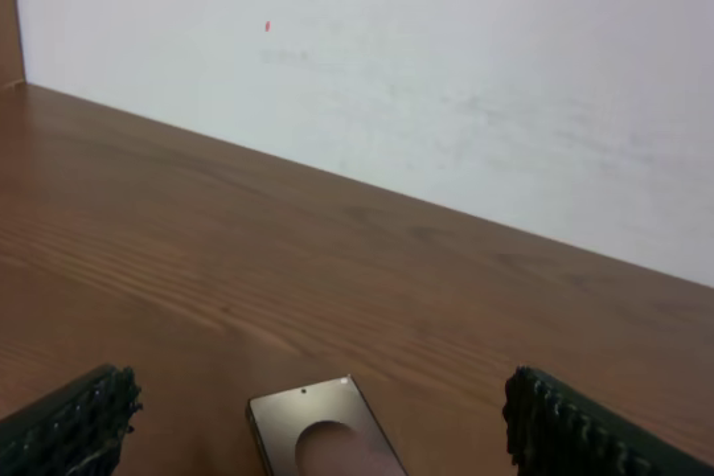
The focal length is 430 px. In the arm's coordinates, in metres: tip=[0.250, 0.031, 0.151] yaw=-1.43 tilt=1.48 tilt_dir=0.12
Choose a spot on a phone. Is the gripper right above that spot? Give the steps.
Phone: at (320, 436)
Spot straight below the gripper: below the picture
Gap right in the picture ≈ 0.038 m
Gap up in the picture ≈ 0.097 m
Picture right, in the arm's axes = (cos(yaw), sin(yaw)) = (cos(-1.43), sin(-1.43)) = (0.140, -0.990)
Picture up, in the arm's axes = (-sin(yaw), cos(yaw)) = (0.990, 0.140)
Move = gap right × picture right + gap up × picture up = 0.038 × (0.140, -0.990) + 0.097 × (0.990, 0.140) = (0.101, -0.024) m
New position = tip + move = (0.250, 0.031) + (0.101, -0.024) = (0.351, 0.007) m
Distance to move = √(0.101² + (-0.024)²) = 0.104 m
Lined up (within 0.02 m)? 0.104 ≥ 0.02, so no
